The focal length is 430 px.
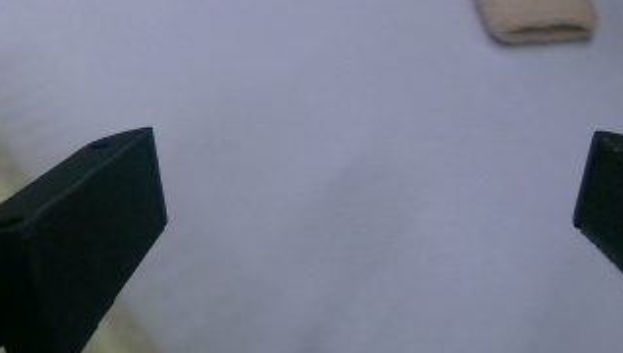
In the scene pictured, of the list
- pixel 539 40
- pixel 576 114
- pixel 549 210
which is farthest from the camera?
pixel 539 40

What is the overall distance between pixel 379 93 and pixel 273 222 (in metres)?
0.105

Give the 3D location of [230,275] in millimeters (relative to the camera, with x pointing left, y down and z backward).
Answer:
(39, 48, -213)

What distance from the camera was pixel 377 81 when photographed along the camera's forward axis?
26.7 cm

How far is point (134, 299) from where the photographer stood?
210 mm

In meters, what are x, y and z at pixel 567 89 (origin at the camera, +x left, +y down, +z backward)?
(-0.162, -0.055, -0.254)

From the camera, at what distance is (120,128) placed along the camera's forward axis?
26.0cm

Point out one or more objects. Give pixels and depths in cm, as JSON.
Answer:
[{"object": "glove cuff", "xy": [533, 8], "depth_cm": 25.8}]

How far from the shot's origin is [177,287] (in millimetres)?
212

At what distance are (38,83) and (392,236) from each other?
241mm

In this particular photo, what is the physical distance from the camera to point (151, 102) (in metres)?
0.268

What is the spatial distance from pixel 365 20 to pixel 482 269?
0.187 meters

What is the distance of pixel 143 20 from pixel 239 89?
10.0 cm

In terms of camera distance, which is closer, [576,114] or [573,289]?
[573,289]

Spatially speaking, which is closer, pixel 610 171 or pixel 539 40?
pixel 610 171

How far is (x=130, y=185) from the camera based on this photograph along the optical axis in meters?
0.076

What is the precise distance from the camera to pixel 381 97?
0.855 feet

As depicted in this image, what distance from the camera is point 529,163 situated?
0.232 m
